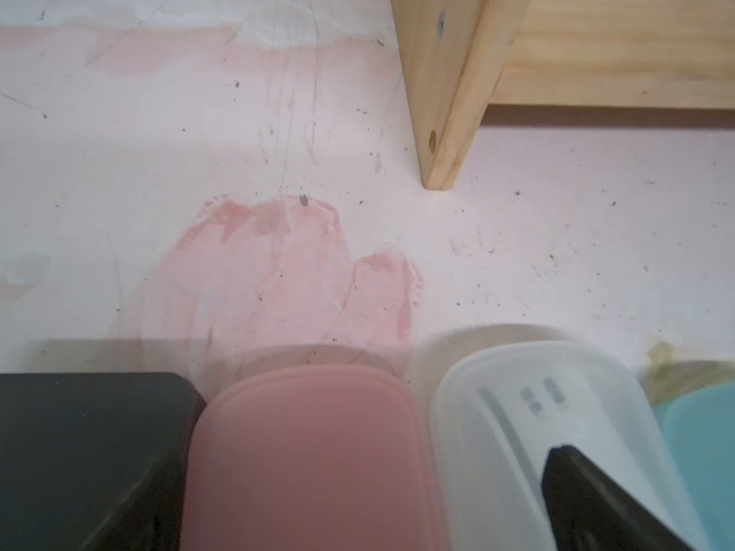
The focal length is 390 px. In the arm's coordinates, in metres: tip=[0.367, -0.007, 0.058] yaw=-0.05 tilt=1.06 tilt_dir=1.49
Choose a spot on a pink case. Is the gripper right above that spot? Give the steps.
Pink case: at (309, 482)
Going straight down, the gripper lands at: (359, 479)
Error right in the picture ≈ -0.015 m
Error up in the picture ≈ -0.001 m
Picture right, in the arm's axes = (cos(yaw), sin(yaw)) = (cos(-0.05), sin(-0.05)) = (0.999, -0.050)
Picture up, in the arm's axes = (-sin(yaw), cos(yaw)) = (0.050, 0.999)
Move = error right * picture right + error up * picture up = -0.015 * (0.999, -0.050) + (-0.001) * (0.050, 0.999) = (-0.015, 0.000) m
New position = tip + move = (0.367, -0.007) + (-0.015, 0.000) = (0.352, -0.007) m
Distance to move = sqrt((-0.015)^2 + 0.000^2) = 0.015 m
Lined up (within 0.02 m)? 0.015 < 0.02, so yes
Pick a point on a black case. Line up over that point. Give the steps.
Black case: at (28, 482)
Going straight down, the gripper lands at: (359, 479)
Error right in the picture ≈ -0.089 m
Error up in the picture ≈ -0.001 m
Picture right, in the arm's axes = (cos(yaw), sin(yaw)) = (cos(-0.05), sin(-0.05)) = (0.999, -0.050)
Picture up, in the arm's axes = (-sin(yaw), cos(yaw)) = (0.050, 0.999)
Move = error right * picture right + error up * picture up = -0.089 * (0.999, -0.050) + (-0.001) * (0.050, 0.999) = (-0.089, 0.003) m
New position = tip + move = (0.367, -0.007) + (-0.089, 0.003) = (0.278, -0.004) m
Distance to move = sqrt((-0.089)^2 + 0.003^2) = 0.089 m
Lined up before the move (within 0.02 m)? 0.089 >= 0.02, so no
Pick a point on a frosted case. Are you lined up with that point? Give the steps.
Frosted case: at (523, 439)
Going straight down, the gripper lands at: (359, 479)
Error right in the picture ≈ 0.054 m
Error up in the picture ≈ 0.011 m
Picture right, in the arm's axes = (cos(yaw), sin(yaw)) = (cos(-0.05), sin(-0.05)) = (0.999, -0.050)
Picture up, in the arm's axes = (-sin(yaw), cos(yaw)) = (0.050, 0.999)
Move = error right * picture right + error up * picture up = 0.054 * (0.999, -0.050) + 0.011 * (0.050, 0.999) = (0.054, 0.008) m
New position = tip + move = (0.367, -0.007) + (0.054, 0.008) = (0.421, 0.001) m
Distance to move = sqrt(0.054^2 + 0.008^2) = 0.055 m
Lined up (within 0.02 m)? 0.055 >= 0.02, so no
